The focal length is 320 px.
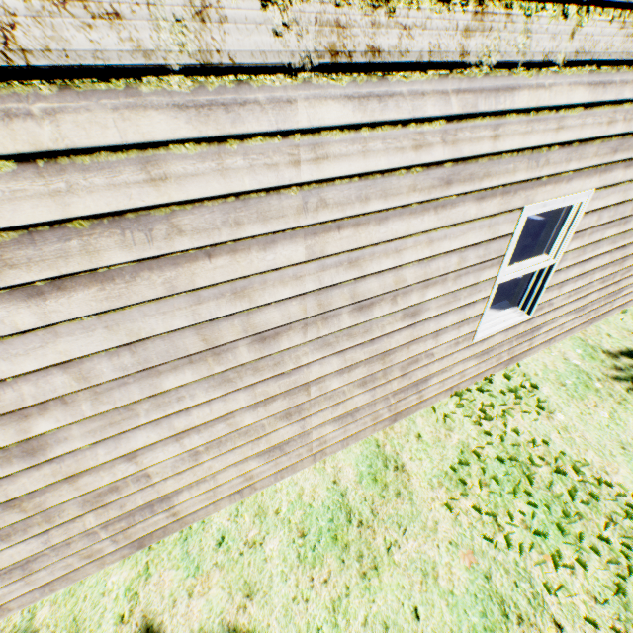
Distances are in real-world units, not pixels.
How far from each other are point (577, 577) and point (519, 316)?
2.60 m

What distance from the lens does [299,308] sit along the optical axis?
7.28 ft

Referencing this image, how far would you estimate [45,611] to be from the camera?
2.64 m

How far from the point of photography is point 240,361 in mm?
2246

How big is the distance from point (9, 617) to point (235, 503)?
1907mm

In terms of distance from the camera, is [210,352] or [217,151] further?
[210,352]

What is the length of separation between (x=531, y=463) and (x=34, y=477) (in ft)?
14.7

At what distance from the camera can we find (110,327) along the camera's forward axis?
5.56 feet

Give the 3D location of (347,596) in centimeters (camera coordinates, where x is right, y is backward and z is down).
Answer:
(26, -268, 238)

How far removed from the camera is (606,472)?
3.47 m

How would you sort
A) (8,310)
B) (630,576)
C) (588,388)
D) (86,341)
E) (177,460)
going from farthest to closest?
(588,388) > (630,576) > (177,460) > (86,341) > (8,310)

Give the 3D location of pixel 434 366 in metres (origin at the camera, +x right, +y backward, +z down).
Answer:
(1.36, -3.63, 0.57)

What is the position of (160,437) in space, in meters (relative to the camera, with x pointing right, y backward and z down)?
(-1.13, -2.30, 0.88)

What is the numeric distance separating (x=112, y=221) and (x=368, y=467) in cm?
336

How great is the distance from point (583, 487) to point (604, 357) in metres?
2.47

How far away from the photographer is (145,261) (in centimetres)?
159

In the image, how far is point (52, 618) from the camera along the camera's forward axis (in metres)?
2.61

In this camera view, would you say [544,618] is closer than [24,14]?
No

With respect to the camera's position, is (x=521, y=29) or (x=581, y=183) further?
(x=581, y=183)

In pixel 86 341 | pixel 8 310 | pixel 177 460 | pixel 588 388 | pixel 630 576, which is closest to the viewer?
pixel 8 310

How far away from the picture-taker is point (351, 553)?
293 centimetres

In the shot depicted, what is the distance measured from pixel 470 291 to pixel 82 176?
3073mm

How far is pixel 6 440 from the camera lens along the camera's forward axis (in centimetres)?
178
